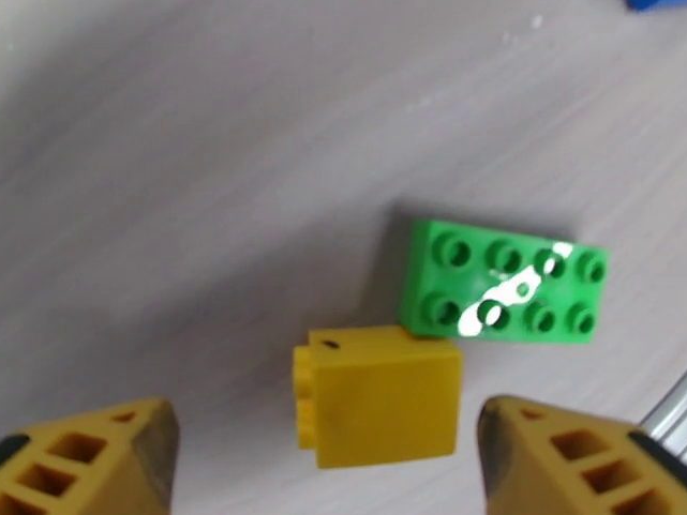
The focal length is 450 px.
If my eyes are on the green brick at (502, 282) and I'm where the camera is, should I glance left or right to spot the yellow brick at (384, 394)?
Answer:
Left.
To keep a tool well away from the green brick at (502, 282), on which side of the yellow brick at (384, 394) should it wait, left or right in the image?
Answer:
Left.
